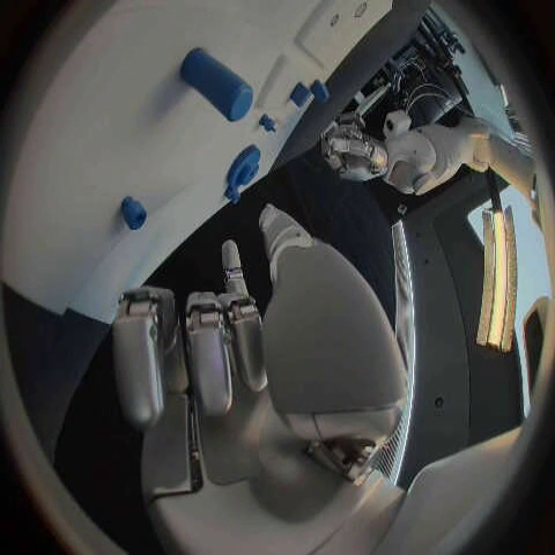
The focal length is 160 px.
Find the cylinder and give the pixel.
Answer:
[216,84]

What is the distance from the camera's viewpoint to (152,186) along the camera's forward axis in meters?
0.087

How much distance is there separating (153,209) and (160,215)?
1.6 centimetres

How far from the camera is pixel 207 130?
3.85 inches

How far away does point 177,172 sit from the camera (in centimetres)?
10.4

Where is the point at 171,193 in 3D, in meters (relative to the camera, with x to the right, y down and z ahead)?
(-0.092, -0.060, 0.116)

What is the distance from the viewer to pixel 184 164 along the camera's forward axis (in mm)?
104

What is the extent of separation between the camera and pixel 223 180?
193mm

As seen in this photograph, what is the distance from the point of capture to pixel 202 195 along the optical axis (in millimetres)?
173

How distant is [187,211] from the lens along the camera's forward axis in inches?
6.50

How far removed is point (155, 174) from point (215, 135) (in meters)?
0.060

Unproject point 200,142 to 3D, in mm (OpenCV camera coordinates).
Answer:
(-60, -88, 102)

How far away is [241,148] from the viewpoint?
166 mm
